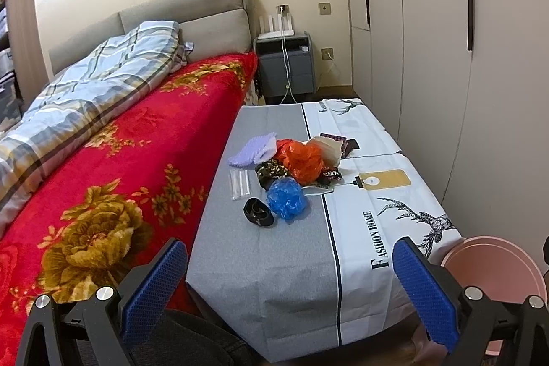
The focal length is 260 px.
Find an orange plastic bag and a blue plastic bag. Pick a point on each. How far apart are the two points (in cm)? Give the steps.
Orange plastic bag: at (303, 160), depth ≈ 48.8 cm
Blue plastic bag: at (286, 200), depth ≈ 46.3 cm
Offset across the image ≈ 7.8 cm
Depth offset = 48.8 - 46.3 = 2.5 cm
Straight-line distance = √(offset across the image² + depth offset²) = √(7.8² + 2.5²) = 8.2 cm
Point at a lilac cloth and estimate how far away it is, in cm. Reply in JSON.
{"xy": [261, 149], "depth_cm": 61.8}
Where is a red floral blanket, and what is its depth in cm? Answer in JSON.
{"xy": [130, 190], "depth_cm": 36.8}
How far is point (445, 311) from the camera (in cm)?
6.3
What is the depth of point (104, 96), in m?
0.67
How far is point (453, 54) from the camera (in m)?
0.56
